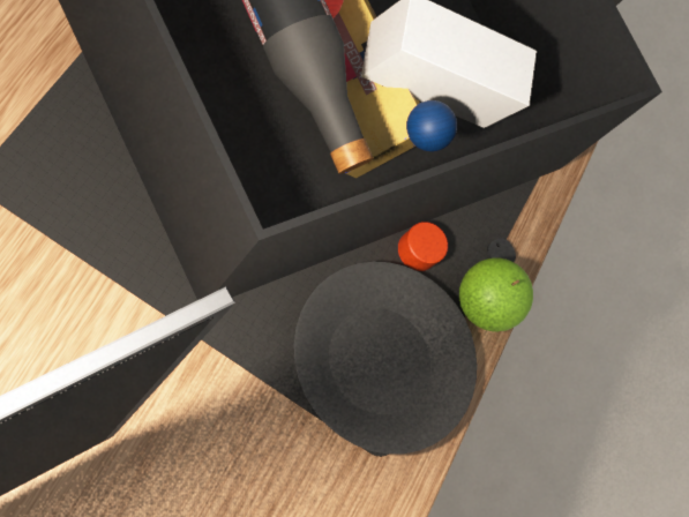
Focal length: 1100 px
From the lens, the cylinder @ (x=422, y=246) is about 98cm away.
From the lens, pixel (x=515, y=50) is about 95cm away.
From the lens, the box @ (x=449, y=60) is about 91cm away.
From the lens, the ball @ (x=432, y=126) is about 91cm away.
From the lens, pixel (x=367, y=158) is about 86cm away.
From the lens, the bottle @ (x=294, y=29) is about 85cm away.
